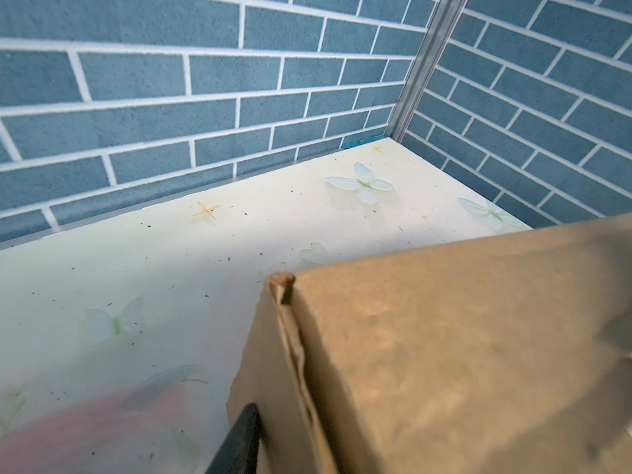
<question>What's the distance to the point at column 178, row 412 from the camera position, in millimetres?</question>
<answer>It's 170 mm away.</answer>
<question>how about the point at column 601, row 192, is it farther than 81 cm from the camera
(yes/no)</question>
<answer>no</answer>
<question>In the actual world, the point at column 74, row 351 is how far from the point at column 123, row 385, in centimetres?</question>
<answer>It's about 4.5 cm.</answer>
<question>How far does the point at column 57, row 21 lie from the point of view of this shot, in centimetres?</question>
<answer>Looks like 19.7 cm.</answer>
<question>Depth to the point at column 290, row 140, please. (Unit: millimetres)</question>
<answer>Estimated at 448 mm.</answer>
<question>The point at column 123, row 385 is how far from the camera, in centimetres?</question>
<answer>Roughly 17.2 cm from the viewpoint.</answer>
